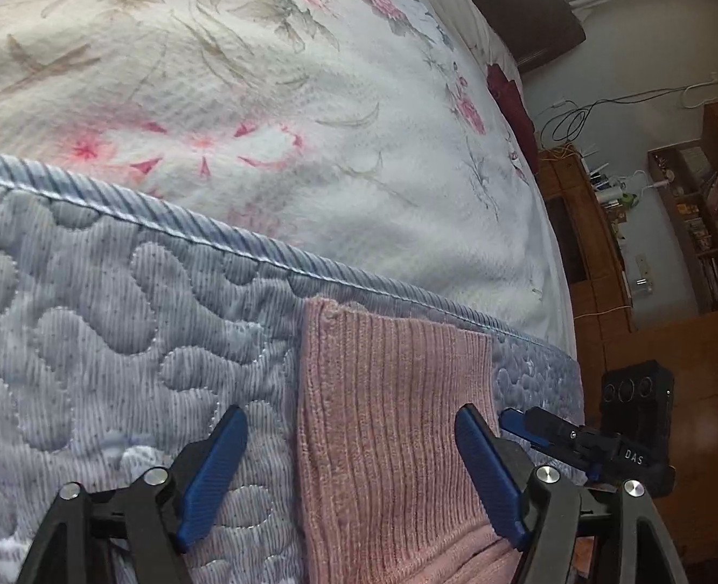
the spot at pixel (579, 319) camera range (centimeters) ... 140.7
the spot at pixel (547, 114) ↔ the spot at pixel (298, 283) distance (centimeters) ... 199.8
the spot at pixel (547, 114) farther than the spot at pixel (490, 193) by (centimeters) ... 108.8
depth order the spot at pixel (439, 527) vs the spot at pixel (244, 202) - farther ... spot at pixel (439, 527)
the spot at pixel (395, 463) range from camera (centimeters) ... 14.6
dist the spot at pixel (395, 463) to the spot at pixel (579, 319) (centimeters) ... 167.5
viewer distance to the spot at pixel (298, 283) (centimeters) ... 13.6
